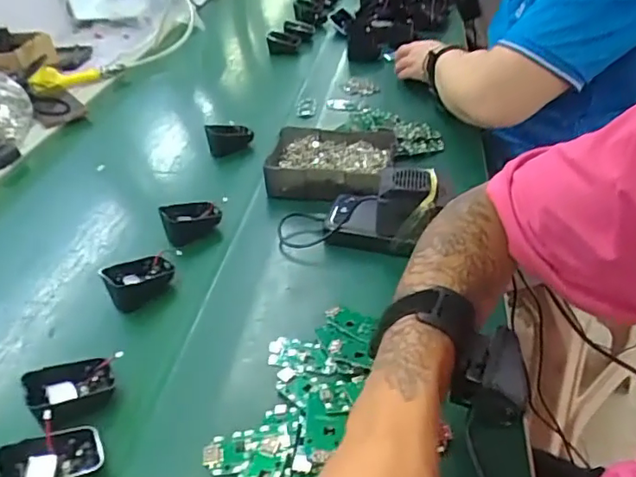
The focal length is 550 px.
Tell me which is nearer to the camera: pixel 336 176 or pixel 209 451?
pixel 209 451

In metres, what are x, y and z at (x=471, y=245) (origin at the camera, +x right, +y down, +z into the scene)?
(0.105, 0.005, 0.378)

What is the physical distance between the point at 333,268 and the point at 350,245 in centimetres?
3.6

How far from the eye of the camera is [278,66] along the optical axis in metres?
1.331

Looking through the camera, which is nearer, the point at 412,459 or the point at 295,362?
the point at 412,459

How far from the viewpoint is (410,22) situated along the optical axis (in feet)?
3.874

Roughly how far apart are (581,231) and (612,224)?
2.2 cm

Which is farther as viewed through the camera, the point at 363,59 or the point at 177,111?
the point at 177,111

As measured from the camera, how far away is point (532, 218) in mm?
372

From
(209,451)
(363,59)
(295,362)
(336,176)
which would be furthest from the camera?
(363,59)

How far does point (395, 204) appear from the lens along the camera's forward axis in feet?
1.846

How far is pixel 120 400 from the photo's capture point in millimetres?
474

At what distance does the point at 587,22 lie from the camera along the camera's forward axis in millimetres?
681

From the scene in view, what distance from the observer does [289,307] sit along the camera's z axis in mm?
544

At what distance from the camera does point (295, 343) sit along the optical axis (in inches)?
19.75

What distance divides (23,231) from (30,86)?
349 millimetres

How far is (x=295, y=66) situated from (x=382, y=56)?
30.2cm

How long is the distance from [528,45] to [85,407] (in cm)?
64.3

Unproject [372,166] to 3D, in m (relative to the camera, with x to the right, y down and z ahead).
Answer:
(0.068, -0.091, 0.691)

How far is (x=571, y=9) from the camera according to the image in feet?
2.248

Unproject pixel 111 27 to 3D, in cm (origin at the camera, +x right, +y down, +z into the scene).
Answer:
(-52.7, -54.1, 140.5)

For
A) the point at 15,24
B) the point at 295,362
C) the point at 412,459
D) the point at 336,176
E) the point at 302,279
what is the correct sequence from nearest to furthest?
the point at 412,459, the point at 295,362, the point at 302,279, the point at 336,176, the point at 15,24

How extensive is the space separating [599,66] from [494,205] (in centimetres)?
41.3
